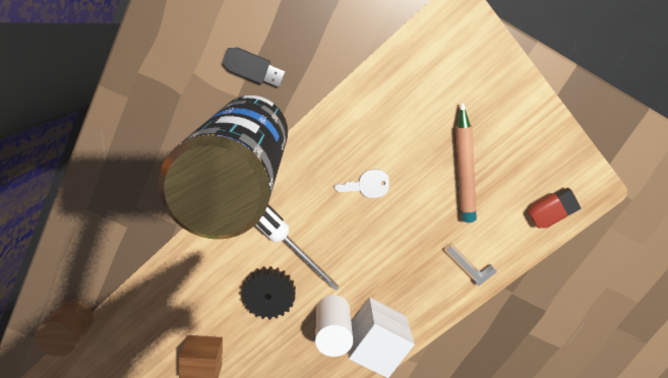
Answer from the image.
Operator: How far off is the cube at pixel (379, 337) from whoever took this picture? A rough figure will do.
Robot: 36 cm.
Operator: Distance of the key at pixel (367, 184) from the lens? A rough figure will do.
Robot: 35 cm.
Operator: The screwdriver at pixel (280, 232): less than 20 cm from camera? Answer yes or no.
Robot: No.
